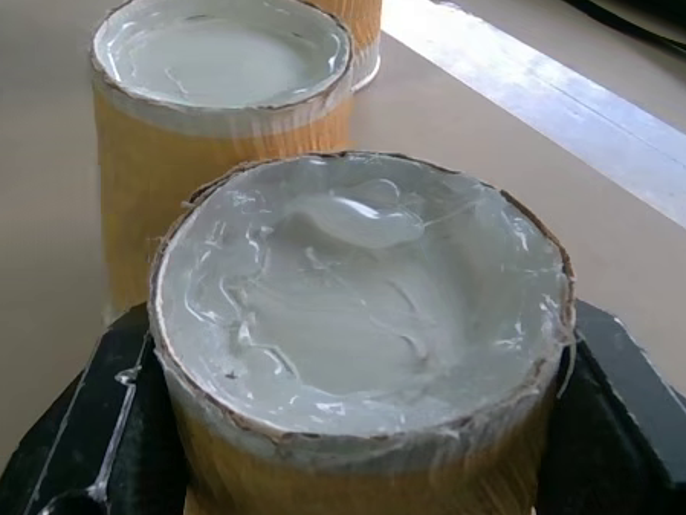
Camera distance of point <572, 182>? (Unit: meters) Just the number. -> 0.229
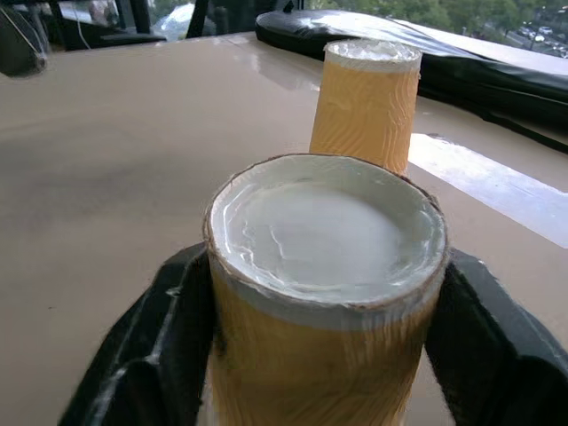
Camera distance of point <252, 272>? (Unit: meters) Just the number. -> 0.068
